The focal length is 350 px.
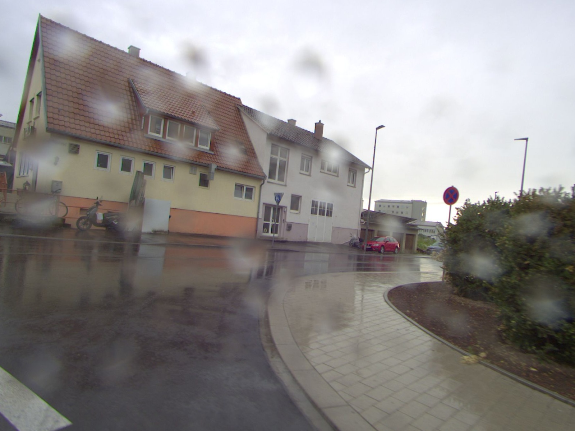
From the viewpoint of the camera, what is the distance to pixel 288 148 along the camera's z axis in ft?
82.2

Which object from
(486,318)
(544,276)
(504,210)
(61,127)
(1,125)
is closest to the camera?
(544,276)

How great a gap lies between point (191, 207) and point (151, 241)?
3398mm

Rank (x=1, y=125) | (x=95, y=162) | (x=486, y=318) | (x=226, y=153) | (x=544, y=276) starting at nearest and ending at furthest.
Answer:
(x=544, y=276)
(x=486, y=318)
(x=95, y=162)
(x=226, y=153)
(x=1, y=125)

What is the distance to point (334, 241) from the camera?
29292mm

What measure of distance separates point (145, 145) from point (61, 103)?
3.74 meters

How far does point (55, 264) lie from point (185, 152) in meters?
8.11

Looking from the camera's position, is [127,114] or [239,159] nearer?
[127,114]

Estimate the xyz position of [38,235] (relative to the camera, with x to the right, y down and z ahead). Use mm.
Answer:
(-9807, 780, 14388)

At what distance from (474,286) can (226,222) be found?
15.8m

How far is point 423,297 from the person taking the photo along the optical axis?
8.69m

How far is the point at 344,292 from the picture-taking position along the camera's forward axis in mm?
8346

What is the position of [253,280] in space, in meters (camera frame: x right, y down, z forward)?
(-2.23, 4.19, 23.65)

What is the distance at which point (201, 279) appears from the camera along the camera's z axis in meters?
20.6

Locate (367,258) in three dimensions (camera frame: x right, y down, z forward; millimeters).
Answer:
(6642, 3410, 28909)

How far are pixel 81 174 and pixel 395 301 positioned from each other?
1485 cm

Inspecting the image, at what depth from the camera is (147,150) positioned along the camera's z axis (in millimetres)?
17875

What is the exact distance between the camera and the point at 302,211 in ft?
86.4

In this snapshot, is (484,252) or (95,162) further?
(95,162)

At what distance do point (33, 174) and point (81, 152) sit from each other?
323 cm

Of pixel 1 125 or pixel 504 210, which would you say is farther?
pixel 1 125

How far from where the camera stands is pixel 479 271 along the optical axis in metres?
8.18

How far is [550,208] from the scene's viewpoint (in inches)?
184
